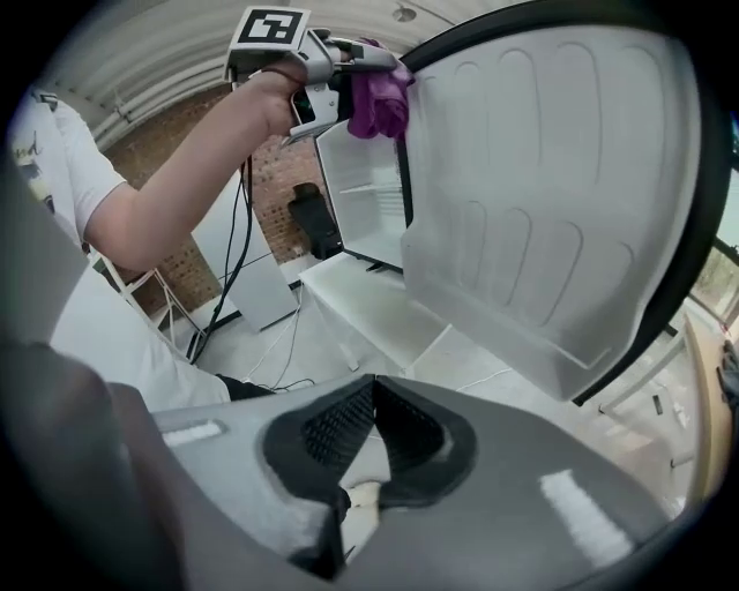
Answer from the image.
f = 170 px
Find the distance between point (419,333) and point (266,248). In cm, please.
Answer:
They're about 128.0 cm apart.
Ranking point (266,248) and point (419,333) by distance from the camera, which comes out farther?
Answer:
Point (266,248) is the farther one.
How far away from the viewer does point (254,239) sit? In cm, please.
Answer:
Maybe 108.3 cm.
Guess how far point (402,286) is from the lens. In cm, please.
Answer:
The camera is 44.2 cm from point (402,286).
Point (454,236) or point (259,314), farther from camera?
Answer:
My answer is point (259,314).
